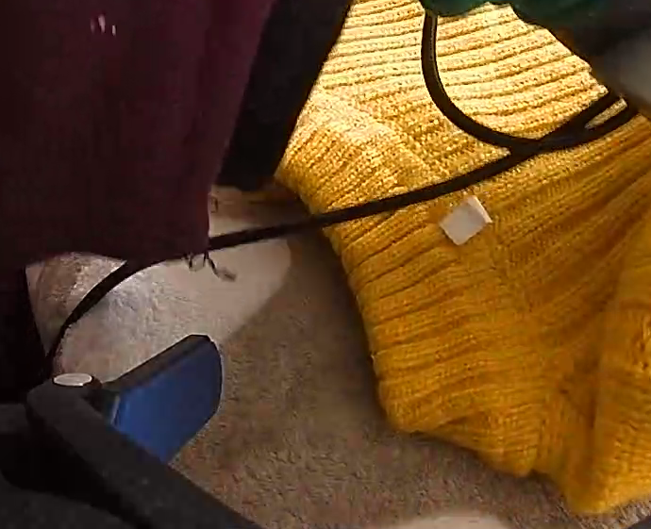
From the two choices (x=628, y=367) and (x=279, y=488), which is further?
(x=279, y=488)

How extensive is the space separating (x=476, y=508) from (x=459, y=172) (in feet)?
0.303

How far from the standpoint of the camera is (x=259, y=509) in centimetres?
16.7

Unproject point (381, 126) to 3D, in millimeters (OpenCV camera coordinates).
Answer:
(17, -42, 212)

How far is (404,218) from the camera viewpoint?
186mm

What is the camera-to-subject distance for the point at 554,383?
0.512 ft

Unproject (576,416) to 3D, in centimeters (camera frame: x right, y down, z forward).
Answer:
(5.6, 3.6, 15.0)

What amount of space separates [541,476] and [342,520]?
4.9 centimetres

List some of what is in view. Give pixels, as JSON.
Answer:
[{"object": "sweater", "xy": [605, 298]}]

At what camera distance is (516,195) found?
184 millimetres

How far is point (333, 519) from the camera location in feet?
0.536

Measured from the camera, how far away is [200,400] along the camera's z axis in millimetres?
126

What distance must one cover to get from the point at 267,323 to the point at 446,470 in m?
0.065

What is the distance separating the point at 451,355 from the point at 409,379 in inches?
0.46

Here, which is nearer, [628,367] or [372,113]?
[628,367]

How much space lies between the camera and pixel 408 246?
0.182 m

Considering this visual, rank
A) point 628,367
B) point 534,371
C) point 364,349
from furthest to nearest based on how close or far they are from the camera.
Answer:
point 364,349
point 534,371
point 628,367

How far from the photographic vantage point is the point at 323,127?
0.213 metres
